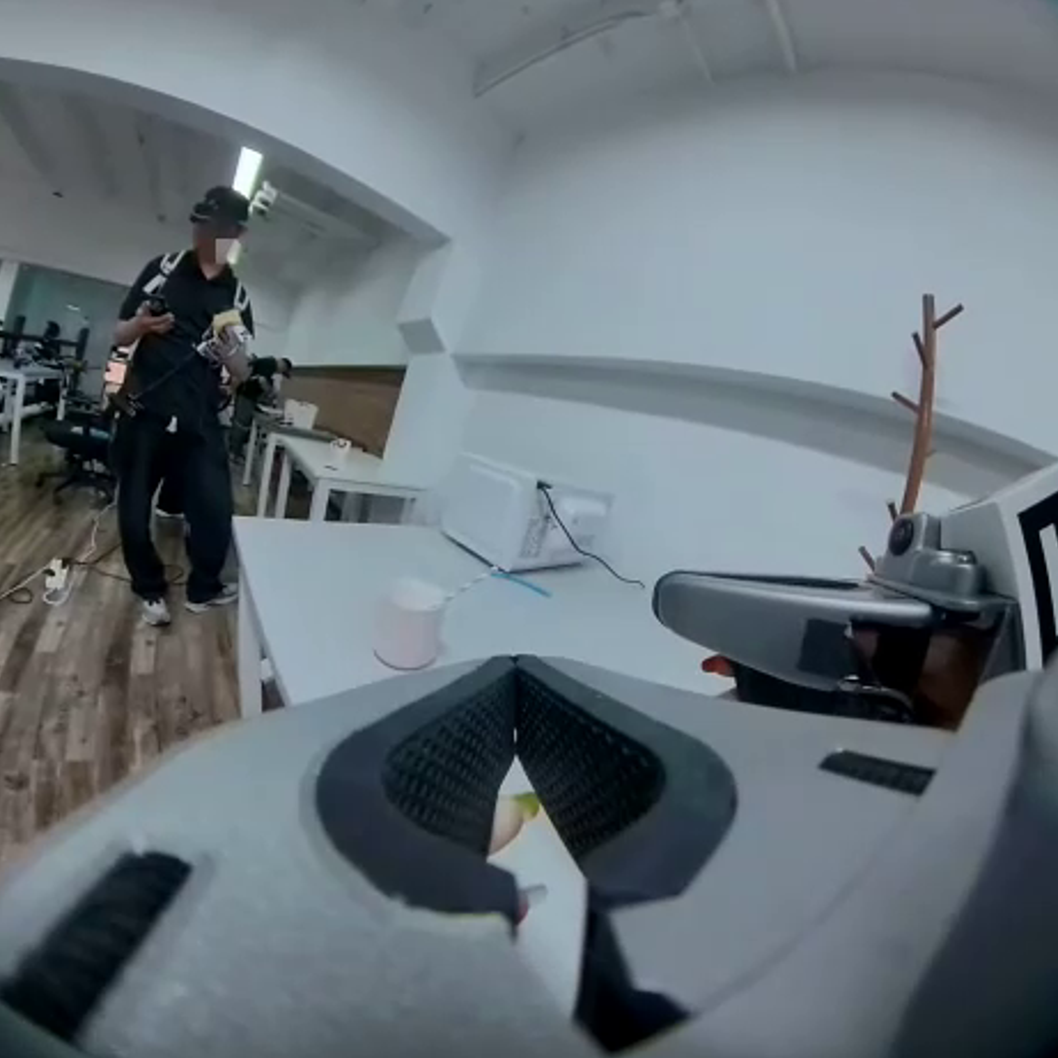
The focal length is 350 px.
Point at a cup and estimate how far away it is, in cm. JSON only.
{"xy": [411, 623], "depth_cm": 38.4}
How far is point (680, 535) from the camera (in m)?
1.14
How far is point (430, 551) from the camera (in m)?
0.84
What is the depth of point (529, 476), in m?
0.80
